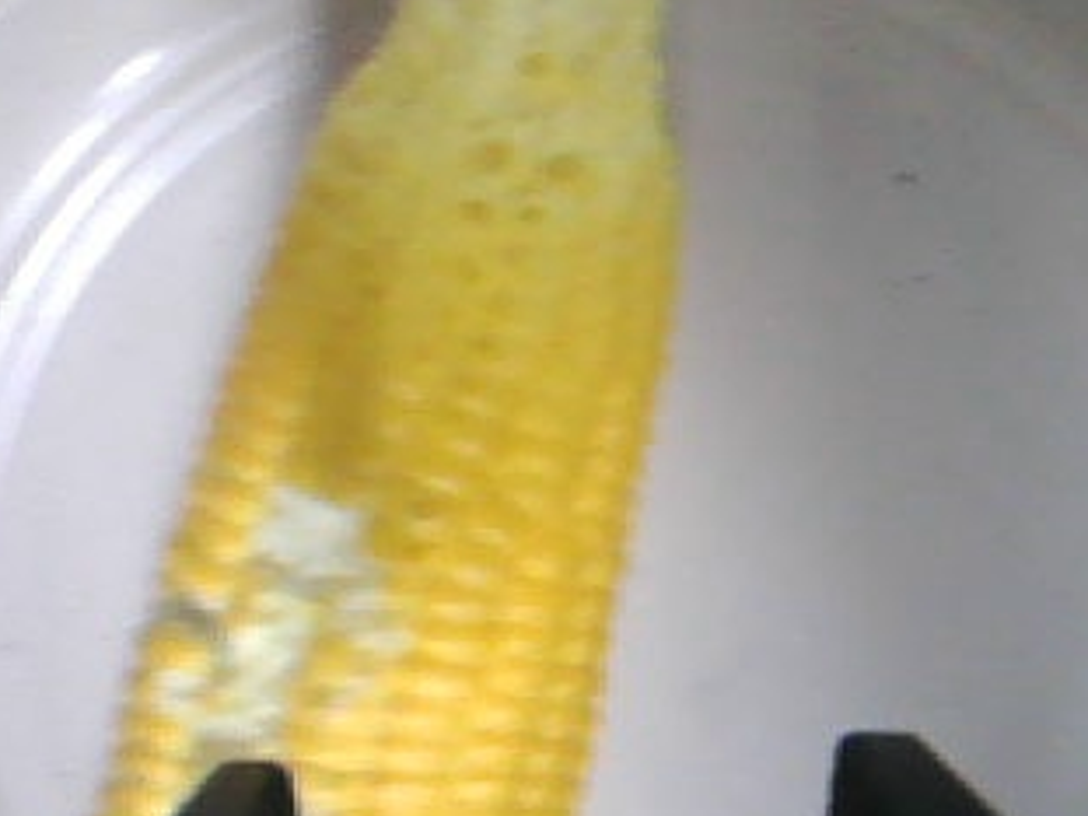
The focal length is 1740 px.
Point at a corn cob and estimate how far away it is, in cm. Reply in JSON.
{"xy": [439, 534], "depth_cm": 16.3}
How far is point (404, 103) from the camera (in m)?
0.164
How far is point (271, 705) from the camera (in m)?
0.169
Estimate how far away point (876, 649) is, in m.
0.188
